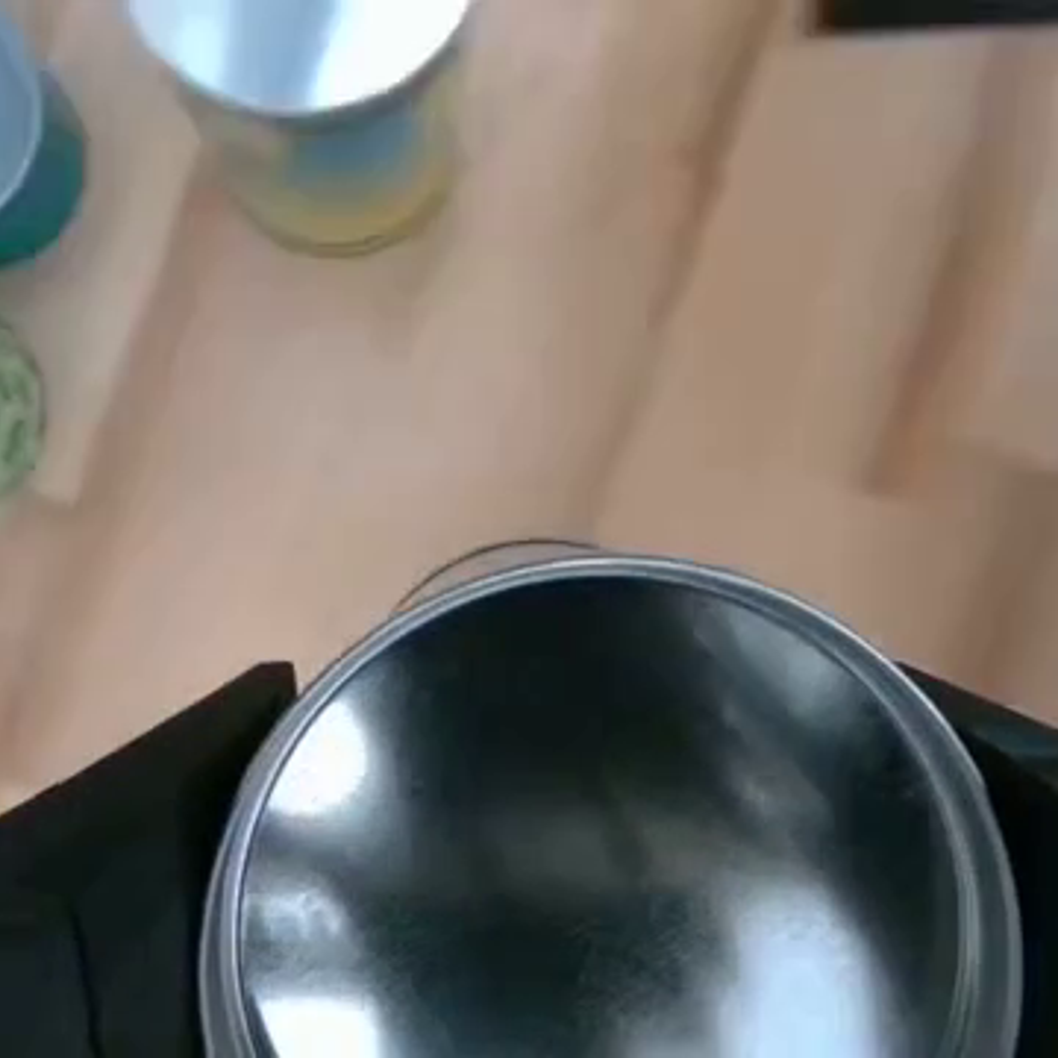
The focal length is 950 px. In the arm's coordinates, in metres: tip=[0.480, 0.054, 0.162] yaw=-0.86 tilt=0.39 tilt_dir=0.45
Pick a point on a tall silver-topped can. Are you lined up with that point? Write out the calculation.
Tall silver-topped can: pixel (612, 809)
Going straight down, the gripper lands at: (585, 698)
Error right in the picture ≈ -0.001 m
Error up in the picture ≈ -0.007 m
Picture right, in the arm's axes = (cos(yaw), sin(yaw)) = (cos(-0.86), sin(-0.86)) = (0.652, -0.758)
Picture up, in the arm's axes = (-sin(yaw), cos(yaw)) = (0.758, 0.652)
Move = error right × picture right + error up × picture up = -0.001 × (0.652, -0.758) + (-0.007) × (0.758, 0.652) = (-0.006, -0.004) m
Goal = tip + move = (0.480, 0.054) + (-0.006, -0.004) = (0.474, 0.050) m
Length of the move = √((-0.006)² + (-0.004)²) = 0.007 m
Lined up (within 0.02 m)? 0.007 < 0.02, so yes
